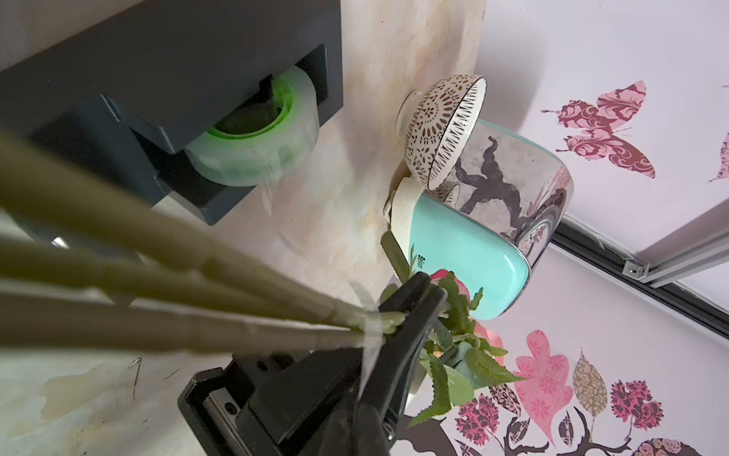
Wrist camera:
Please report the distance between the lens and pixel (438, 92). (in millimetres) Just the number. 330
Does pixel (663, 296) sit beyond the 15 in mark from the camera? Yes
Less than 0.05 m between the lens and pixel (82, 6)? No
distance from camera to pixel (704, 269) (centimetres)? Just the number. 60.7
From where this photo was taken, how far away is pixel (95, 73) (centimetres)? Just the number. 9.8
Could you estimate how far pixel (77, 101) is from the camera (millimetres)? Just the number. 91
